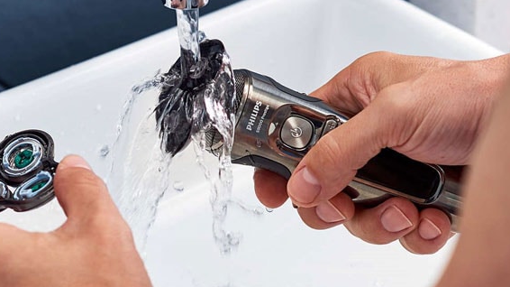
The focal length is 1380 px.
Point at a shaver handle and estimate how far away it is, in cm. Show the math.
Location: (396, 181)
Endpoints: (233, 162), (459, 190)
Span in the image = √((459 - 233)² + (190 - 162)²) = 228 px
Actual span ≈ 12.1 cm
Depth = focal length · actual span / span in the image = 1380 · 12.1 / 228 = 73.2 cm
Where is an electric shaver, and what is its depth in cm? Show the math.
Location: (310, 120)
Endpoints: (236, 111), (459, 201)
Span in the image = √((459 - 236)² + (201 - 111)²) = 240 px
Actual span ≈ 12.5 cm
Depth = focal length · actual span / span in the image = 1380 · 12.5 / 240 = 71.9 cm
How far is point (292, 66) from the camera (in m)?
0.948
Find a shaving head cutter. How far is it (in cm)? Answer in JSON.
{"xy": [11, 176], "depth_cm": 64.7}
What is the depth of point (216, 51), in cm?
71.0
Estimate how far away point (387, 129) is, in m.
0.699
